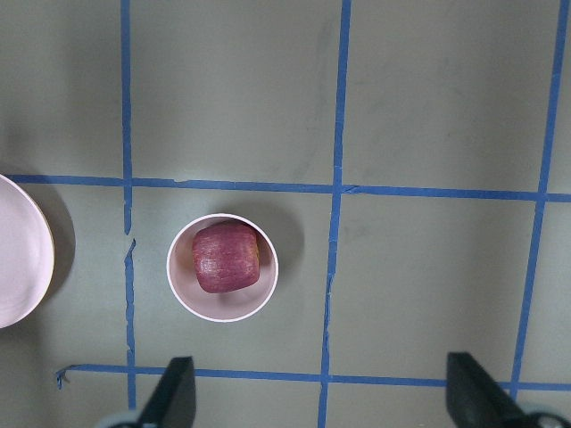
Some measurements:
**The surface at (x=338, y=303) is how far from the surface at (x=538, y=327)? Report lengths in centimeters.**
approximately 24.5 cm

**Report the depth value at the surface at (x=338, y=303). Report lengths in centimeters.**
approximately 50.2 cm

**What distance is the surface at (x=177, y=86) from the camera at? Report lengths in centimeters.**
approximately 46.5 cm

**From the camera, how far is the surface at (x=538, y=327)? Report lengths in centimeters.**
approximately 50.2 cm

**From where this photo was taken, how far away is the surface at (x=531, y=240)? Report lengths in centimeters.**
approximately 48.5 cm

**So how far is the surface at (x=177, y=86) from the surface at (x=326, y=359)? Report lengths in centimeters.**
approximately 37.0 cm

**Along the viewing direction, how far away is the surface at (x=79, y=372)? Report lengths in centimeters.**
approximately 52.2 cm

